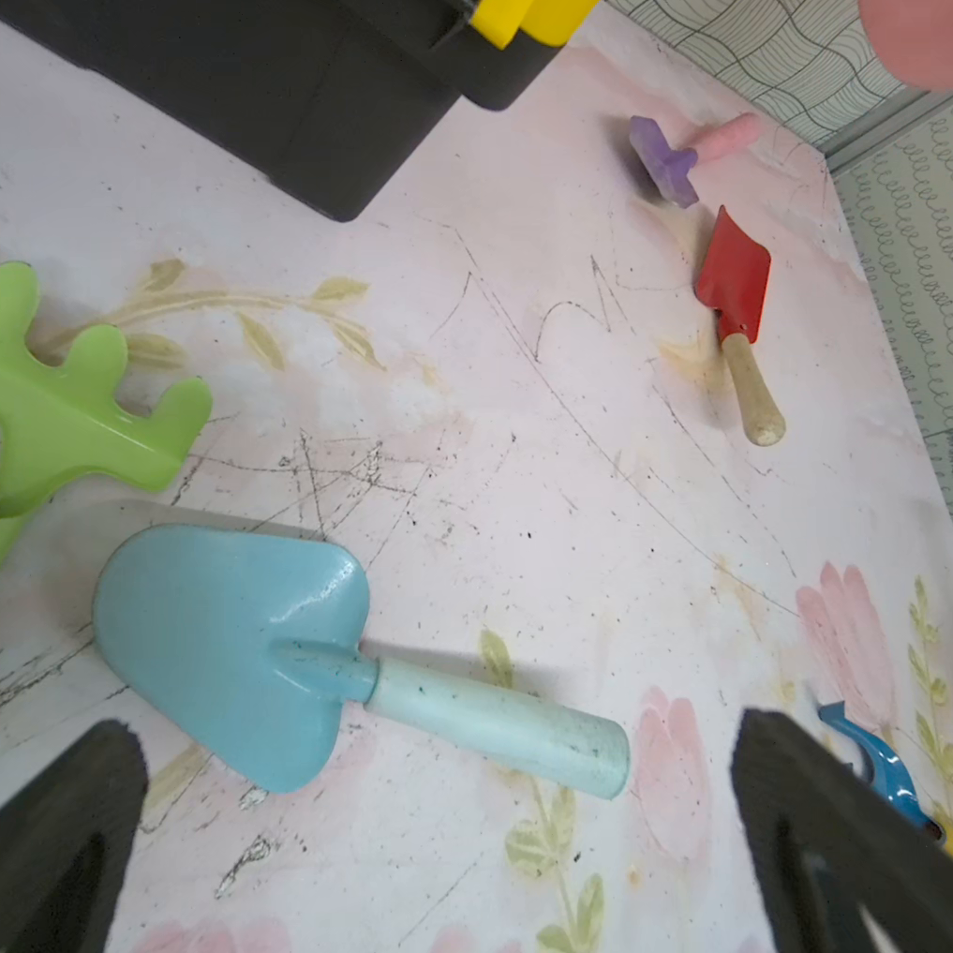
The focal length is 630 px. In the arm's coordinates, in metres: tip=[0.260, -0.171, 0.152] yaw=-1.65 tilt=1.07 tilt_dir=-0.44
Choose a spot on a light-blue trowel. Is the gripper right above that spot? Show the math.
Light-blue trowel: pixel (231, 645)
Spot straight below the gripper: (216, 756)
Gap right in the picture ≈ 0.001 m
Gap up in the picture ≈ 0.029 m
Picture right, in the arm's axes = (cos(yaw), sin(yaw)) = (cos(-1.65), sin(-1.65)) = (-0.079, -0.997)
Picture up, in the arm's axes = (-sin(yaw), cos(yaw)) = (0.997, -0.079)
Move = gap right · picture right + gap up · picture up = 0.001 · (-0.079, -0.997) + 0.029 · (0.997, -0.079) = (0.029, -0.003) m
New position = tip + move = (0.260, -0.171) + (0.029, -0.003) = (0.289, -0.174) m
Distance to move = √(0.029² + (-0.003)²) = 0.029 m
Lined up (within 0.02 m)? 0.029 ≥ 0.02, so no
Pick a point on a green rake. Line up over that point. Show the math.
Green rake: pixel (68, 410)
Spot straight below the gripper: (216, 756)
Gap right in the picture ≈ -0.061 m
Gap up in the picture ≈ 0.088 m
Picture right, in the arm's axes = (cos(yaw), sin(yaw)) = (cos(-1.65), sin(-1.65)) = (-0.079, -0.997)
Picture up, in the arm's axes = (-sin(yaw), cos(yaw)) = (0.997, -0.079)
Move = gap right · picture right + gap up · picture up = -0.061 · (-0.079, -0.997) + 0.088 · (0.997, -0.079) = (0.093, 0.054) m
New position = tip + move = (0.260, -0.171) + (0.093, 0.054) = (0.353, -0.117) m
Distance to move = √(0.093² + 0.054²) = 0.108 m
Lined up to begin with (within 0.02 m)? 0.108 ≥ 0.02, so no
